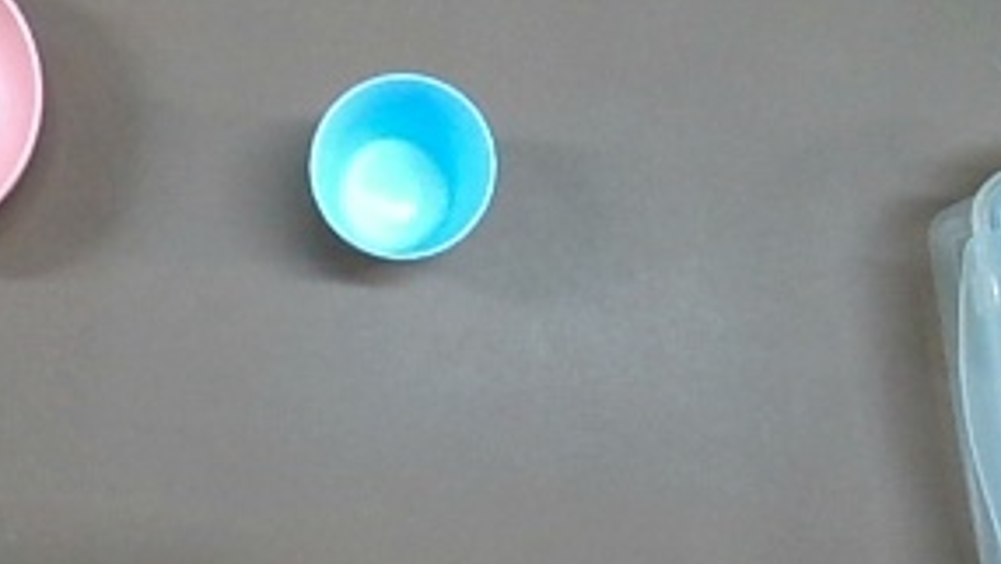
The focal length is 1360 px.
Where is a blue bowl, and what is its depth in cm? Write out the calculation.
Pixel: (404, 145)
Edges: (313, 166), (495, 166)
Size in pixels = 495 - 313 = 182 px
Physical size ~ 8.2 cm
Depth = focal length * physical size / size in pixels = 1360 * 8.2 / 182 = 61.3 cm
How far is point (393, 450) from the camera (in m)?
0.647
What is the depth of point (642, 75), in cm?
63.6
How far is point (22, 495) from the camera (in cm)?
65.1
